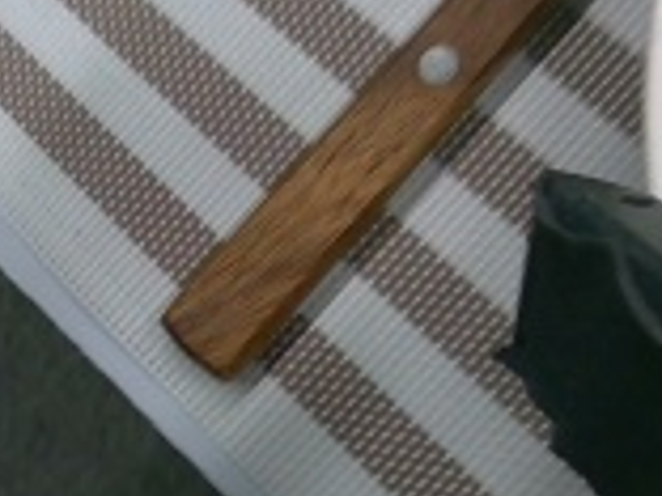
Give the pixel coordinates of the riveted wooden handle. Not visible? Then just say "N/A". (392, 112)
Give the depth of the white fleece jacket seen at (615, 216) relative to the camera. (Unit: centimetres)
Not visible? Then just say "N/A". N/A
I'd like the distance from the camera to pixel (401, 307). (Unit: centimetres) ~15.5 cm
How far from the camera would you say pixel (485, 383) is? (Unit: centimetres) ~15.2 cm
